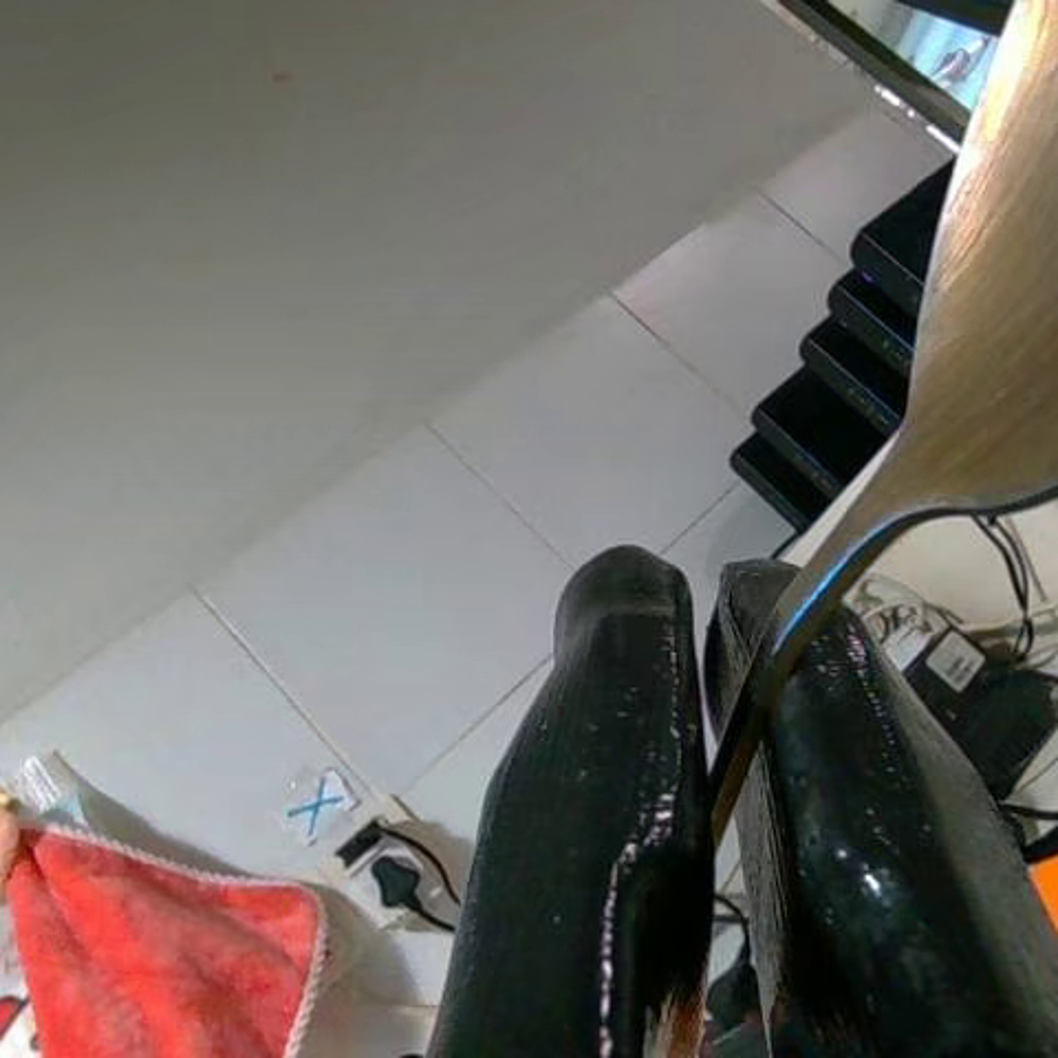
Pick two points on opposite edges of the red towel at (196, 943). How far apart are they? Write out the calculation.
True size ~ 22.7 cm
Edge pixels: (18, 943), (322, 943)
Size in the image = 322 - 18 = 304 px
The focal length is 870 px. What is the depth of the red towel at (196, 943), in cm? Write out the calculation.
Depth = focal length * true size / size in the image = 870 * 22.7 / 304 = 65.0 cm
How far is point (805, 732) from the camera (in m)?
0.064
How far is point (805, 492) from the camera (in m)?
0.844
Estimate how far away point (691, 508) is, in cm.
94.7
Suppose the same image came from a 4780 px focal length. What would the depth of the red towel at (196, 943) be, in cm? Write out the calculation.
Depth = focal length * true size / size in the image = 4780 * 22.7 / 304 = 356.9 cm
